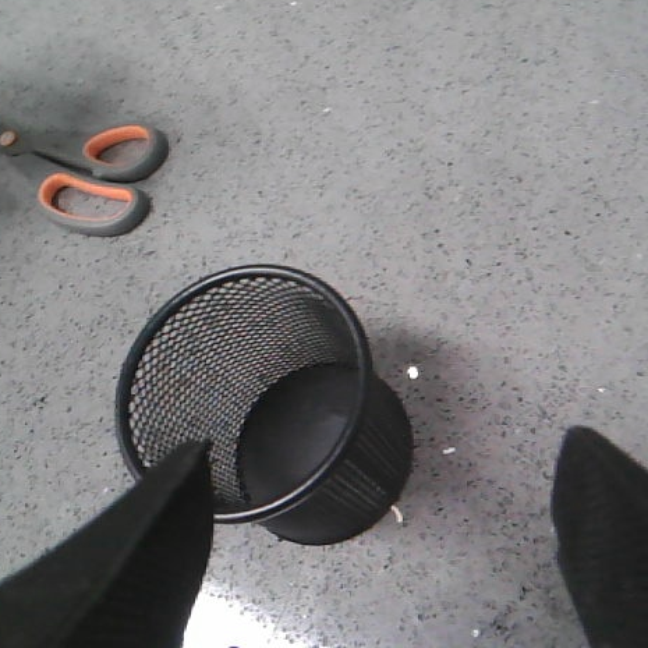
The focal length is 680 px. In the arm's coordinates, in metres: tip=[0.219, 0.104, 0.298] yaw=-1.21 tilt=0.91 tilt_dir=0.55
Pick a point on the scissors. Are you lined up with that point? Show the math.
Scissors: pixel (43, 160)
Where the gripper would land if lowered straight down: (495, 601)
Gap right in the image ≈ -0.252 m
Gap up in the image ≈ 0.265 m
Image right, in the arm's axes = (cos(yaw), sin(yaw)) = (cos(-1.21), sin(-1.21)) = (0.353, -0.936)
Image up, in the arm's axes = (-sin(yaw), cos(yaw)) = (0.936, 0.353)
Move = gap right × image right + gap up × image up = -0.252 × (0.353, -0.936) + 0.265 × (0.936, 0.353) = (0.159, 0.329) m
Target = tip + move = (0.219, 0.104) + (0.159, 0.329) = (0.378, 0.433) m
Length of the move = √(0.159² + 0.329²) = 0.365 m
Lined up (within 0.02 m)? 0.365 ≥ 0.02, so no
